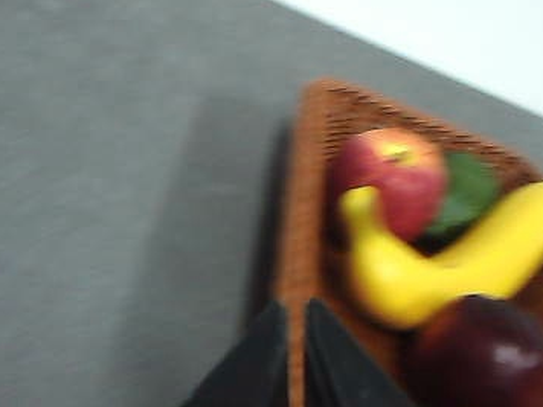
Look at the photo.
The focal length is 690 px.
**Question:** Horizontally in the frame, is the hand to the right or left of the red fruit near (391, 177)?
A: left
B: right
**Answer:** A

**Question:** Can you confirm whether the plum is to the right of the gripper?
A: No
B: Yes
**Answer:** B

**Question:** If the gripper moves 400mm forward, will its fingertips undershoot the red fruit near (391, 177)?
A: Yes
B: No
**Answer:** B

**Question:** Taking the red fruit near (391, 177) as the starting point, is the plum up or down in the frame?
A: up
B: down
**Answer:** B

